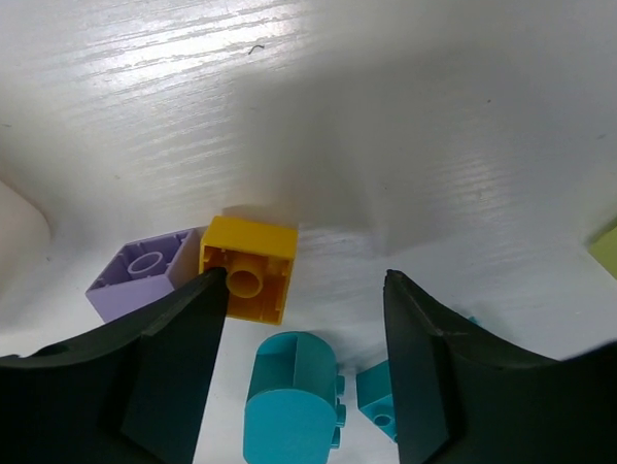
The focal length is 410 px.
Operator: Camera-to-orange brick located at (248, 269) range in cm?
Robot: 14.0 cm
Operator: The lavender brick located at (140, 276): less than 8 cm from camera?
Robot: no
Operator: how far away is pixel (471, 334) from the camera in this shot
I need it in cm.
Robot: 8.4 cm
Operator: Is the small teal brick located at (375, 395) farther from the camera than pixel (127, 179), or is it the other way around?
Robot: the small teal brick located at (375, 395)
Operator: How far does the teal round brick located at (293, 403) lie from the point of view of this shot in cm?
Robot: 16.1 cm
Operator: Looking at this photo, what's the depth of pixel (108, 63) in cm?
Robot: 13.0 cm
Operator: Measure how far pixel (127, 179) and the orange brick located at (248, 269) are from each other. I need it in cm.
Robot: 5.7 cm
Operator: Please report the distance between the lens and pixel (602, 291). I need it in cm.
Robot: 16.4 cm
